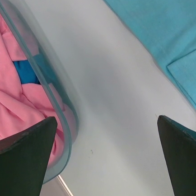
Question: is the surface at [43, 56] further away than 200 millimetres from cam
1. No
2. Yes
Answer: 2

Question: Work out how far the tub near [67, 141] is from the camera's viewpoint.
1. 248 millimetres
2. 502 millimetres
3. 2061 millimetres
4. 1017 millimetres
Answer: 1

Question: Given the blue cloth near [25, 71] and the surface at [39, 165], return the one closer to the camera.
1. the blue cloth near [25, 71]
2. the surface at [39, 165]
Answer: 2

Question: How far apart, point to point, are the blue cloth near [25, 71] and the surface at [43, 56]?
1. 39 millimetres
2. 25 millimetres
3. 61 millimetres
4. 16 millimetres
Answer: 1

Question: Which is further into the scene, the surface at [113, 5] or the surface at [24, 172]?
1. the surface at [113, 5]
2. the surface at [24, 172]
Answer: 1

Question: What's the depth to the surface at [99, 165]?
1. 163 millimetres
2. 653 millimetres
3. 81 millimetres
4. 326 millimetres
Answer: 4

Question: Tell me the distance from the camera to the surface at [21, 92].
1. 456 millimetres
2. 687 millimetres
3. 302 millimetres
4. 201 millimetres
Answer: 3

